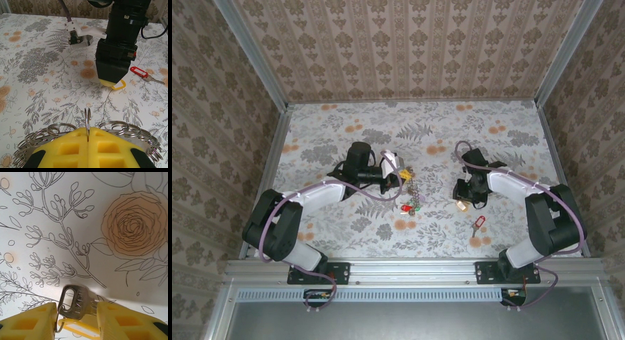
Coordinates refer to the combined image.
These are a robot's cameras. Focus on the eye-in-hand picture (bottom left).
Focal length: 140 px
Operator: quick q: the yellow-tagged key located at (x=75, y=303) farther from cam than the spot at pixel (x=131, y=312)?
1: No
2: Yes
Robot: 2
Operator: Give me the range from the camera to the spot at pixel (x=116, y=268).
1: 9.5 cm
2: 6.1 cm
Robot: 1
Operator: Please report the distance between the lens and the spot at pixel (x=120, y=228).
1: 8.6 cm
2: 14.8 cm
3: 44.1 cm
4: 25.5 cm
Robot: 1
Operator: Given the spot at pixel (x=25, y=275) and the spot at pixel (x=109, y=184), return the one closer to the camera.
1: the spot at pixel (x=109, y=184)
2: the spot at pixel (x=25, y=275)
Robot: 1
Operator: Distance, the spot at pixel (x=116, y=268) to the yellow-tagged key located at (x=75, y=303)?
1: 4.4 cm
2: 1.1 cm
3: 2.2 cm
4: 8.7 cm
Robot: 1
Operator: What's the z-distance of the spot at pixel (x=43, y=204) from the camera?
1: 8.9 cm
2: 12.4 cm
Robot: 1
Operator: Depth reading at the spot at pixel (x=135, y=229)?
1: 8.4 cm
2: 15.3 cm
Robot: 1
